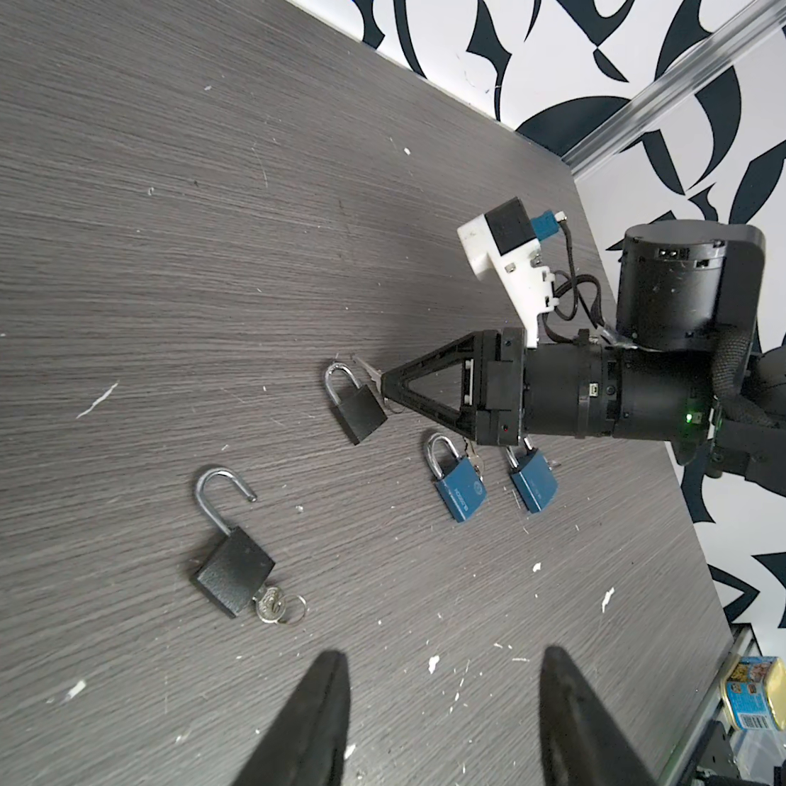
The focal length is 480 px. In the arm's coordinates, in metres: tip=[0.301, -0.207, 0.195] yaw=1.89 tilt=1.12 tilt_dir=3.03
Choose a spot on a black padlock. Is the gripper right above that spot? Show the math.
Black padlock: pixel (230, 568)
Going straight down, the gripper lands at: (165, 682)
Offset right in the image ≈ 0.015 m
Offset up in the image ≈ 0.047 m
Image right, in the arm's axes = (cos(yaw), sin(yaw)) = (cos(1.89), sin(1.89)) = (-0.314, 0.949)
Image up, in the arm's axes = (-sin(yaw), cos(yaw)) = (-0.949, -0.314)
Move = offset right × image right + offset up × image up = 0.015 × (-0.314, 0.949) + 0.047 × (-0.949, -0.314) = (-0.049, -0.001) m
Goal = tip + move = (0.301, -0.207) + (-0.049, -0.001) = (0.252, -0.208) m
Length of the move = √((-0.049)² + (-0.001)²) = 0.049 m
Lined up (within 0.02 m)? 0.049 ≥ 0.02, so no
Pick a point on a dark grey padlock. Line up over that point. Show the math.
Dark grey padlock: pixel (356, 405)
Going straight down, the gripper lands at: (165, 682)
Offset right in the image ≈ 0.077 m
Offset up in the image ≈ 0.154 m
Image right, in the arm's axes = (cos(yaw), sin(yaw)) = (cos(1.89), sin(1.89)) = (-0.314, 0.949)
Image up, in the arm's axes = (-sin(yaw), cos(yaw)) = (-0.949, -0.314)
Move = offset right × image right + offset up × image up = 0.077 × (-0.314, 0.949) + 0.154 × (-0.949, -0.314) = (-0.170, 0.025) m
Goal = tip + move = (0.301, -0.207) + (-0.170, 0.025) = (0.131, -0.182) m
Length of the move = √((-0.170)² + 0.025²) = 0.172 m
Lined up before the move (within 0.02 m)? 0.172 ≥ 0.02, so no
